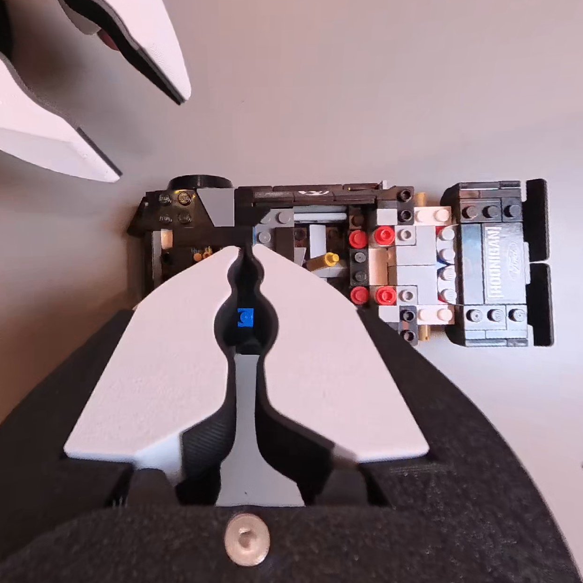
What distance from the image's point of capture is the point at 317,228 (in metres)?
0.17

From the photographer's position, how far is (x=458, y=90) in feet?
0.60

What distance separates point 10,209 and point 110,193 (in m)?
0.05

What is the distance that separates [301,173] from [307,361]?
119 mm

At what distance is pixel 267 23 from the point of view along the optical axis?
176mm

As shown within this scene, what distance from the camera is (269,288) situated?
10.4 centimetres

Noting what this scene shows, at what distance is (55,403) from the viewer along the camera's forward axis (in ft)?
0.22

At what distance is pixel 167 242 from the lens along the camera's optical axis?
0.15 metres

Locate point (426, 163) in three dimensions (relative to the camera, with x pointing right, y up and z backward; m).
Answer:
(0.061, 0.060, -0.183)

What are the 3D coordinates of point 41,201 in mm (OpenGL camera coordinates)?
(-123, 44, -168)

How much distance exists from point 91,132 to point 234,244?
0.10 m

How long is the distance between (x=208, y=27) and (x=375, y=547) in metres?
0.21

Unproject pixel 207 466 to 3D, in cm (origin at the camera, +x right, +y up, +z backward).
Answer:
(-1.7, -3.4, -7.4)

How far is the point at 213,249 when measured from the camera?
148 mm

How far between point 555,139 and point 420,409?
0.569 feet

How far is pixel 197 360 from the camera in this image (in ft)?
0.26

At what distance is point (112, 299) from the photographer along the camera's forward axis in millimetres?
172

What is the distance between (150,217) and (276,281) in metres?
0.07
